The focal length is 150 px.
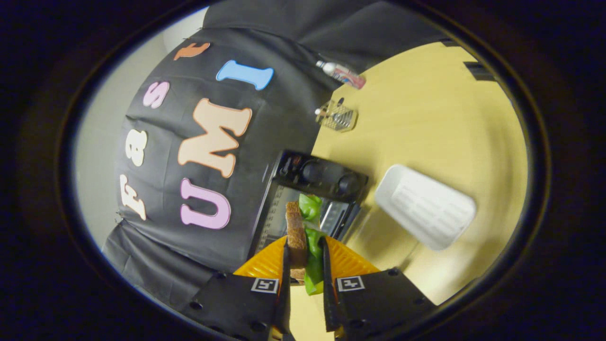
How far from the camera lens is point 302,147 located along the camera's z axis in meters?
0.733

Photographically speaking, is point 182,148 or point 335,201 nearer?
point 335,201

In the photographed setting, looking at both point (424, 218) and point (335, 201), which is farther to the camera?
point (335, 201)

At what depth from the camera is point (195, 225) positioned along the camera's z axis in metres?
0.657

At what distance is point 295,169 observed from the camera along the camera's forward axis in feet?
0.745

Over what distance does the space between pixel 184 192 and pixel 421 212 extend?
903 millimetres

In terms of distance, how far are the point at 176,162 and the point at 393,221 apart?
0.883 metres

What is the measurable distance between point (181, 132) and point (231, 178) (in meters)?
0.388

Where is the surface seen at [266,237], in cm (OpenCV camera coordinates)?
(-6.9, 12.1, 24.5)

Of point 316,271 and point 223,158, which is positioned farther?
point 223,158

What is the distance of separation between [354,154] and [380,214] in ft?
0.703

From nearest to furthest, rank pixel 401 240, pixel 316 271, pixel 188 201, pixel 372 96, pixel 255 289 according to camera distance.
pixel 255 289
pixel 316 271
pixel 401 240
pixel 372 96
pixel 188 201

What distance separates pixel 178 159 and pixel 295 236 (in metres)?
0.784

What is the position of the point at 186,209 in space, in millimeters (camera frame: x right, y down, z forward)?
(-641, 201, 630)

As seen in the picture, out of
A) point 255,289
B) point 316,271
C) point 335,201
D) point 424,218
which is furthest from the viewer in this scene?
point 335,201

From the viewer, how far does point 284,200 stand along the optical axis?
9.49 inches

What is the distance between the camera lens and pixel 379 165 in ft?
1.015

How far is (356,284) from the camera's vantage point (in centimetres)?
5.7

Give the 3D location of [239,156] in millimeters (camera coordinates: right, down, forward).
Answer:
(-309, -109, 662)

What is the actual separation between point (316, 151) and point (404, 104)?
1.531 feet

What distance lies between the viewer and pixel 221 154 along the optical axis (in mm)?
631

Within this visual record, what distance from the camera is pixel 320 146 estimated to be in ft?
2.191

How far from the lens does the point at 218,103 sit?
1.878 feet
